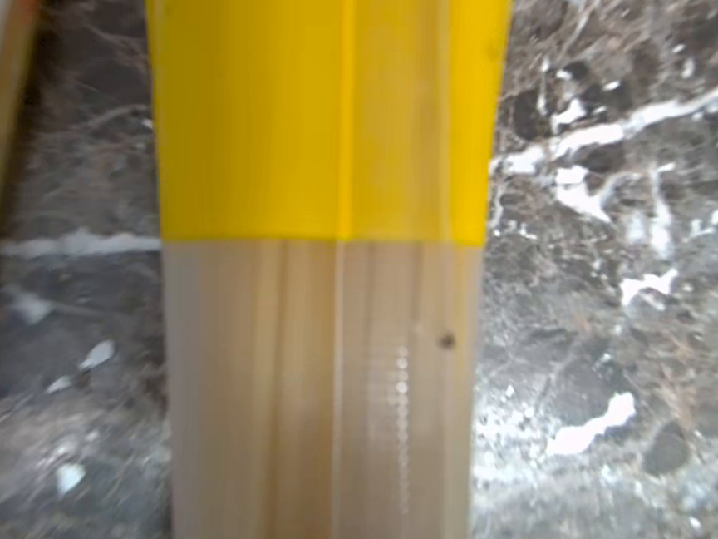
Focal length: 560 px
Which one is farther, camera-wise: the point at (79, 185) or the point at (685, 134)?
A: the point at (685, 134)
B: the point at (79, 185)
A

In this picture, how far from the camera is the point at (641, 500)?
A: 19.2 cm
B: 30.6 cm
A

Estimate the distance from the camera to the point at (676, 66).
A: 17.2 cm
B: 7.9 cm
A

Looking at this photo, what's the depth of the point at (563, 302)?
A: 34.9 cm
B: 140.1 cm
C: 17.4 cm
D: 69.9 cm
C

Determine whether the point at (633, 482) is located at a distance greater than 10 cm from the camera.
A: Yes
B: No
A

